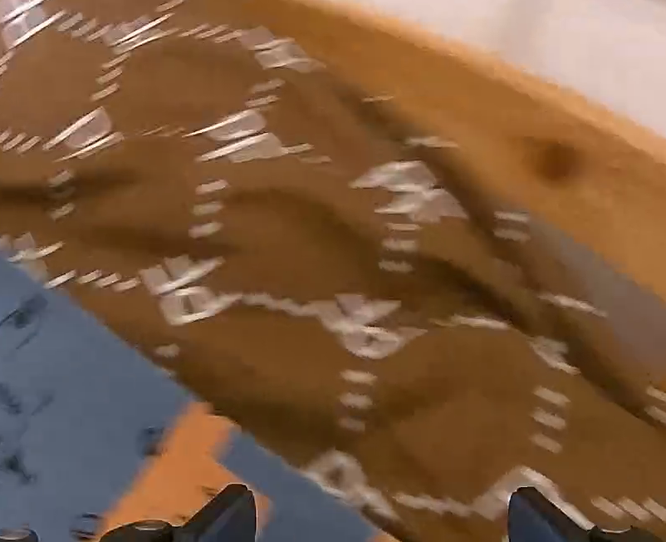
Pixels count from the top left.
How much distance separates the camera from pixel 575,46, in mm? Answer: 282 mm.
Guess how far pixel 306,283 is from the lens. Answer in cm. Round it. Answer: 24 cm.
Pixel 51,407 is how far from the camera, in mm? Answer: 207 mm.
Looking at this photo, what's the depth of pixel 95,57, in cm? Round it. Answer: 29 cm.
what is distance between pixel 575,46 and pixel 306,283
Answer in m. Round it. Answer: 0.18 m.
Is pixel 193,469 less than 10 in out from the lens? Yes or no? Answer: Yes.
